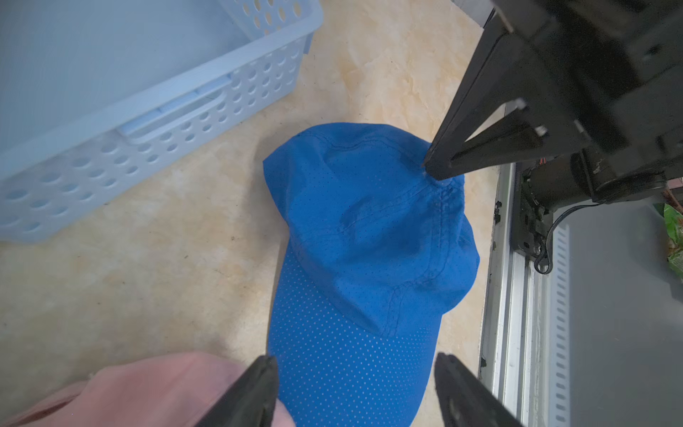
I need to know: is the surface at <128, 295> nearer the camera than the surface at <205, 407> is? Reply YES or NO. NO.
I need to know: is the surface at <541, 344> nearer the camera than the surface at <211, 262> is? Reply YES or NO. NO.
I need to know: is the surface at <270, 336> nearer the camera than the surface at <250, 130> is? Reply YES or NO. YES.
